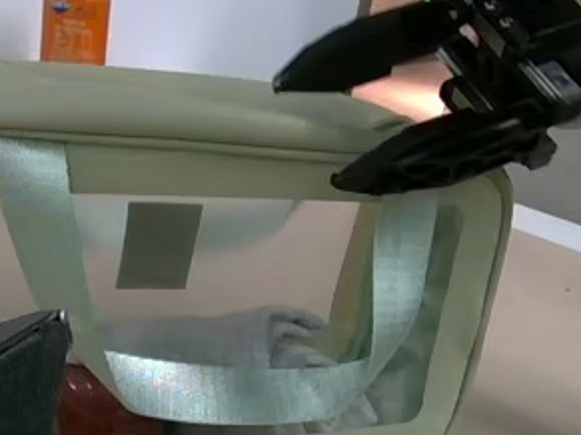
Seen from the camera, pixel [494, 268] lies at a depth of 323 mm.
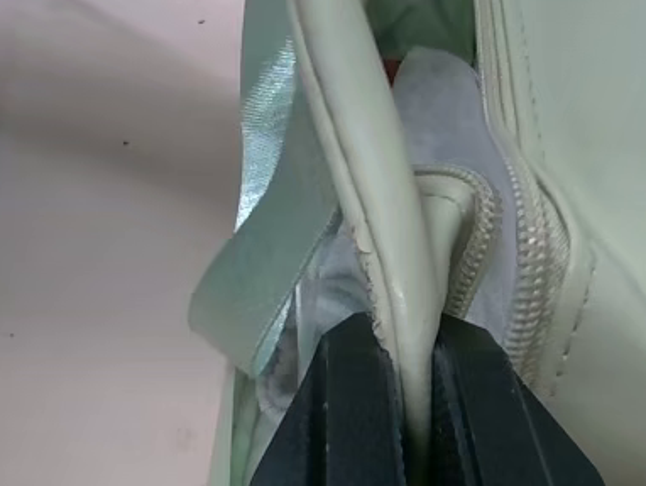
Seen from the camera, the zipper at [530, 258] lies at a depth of 92 mm.
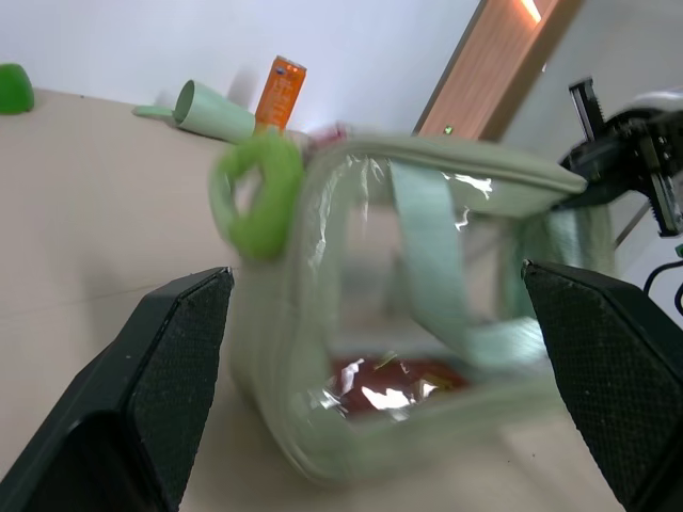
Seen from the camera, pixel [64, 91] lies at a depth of 542 mm.
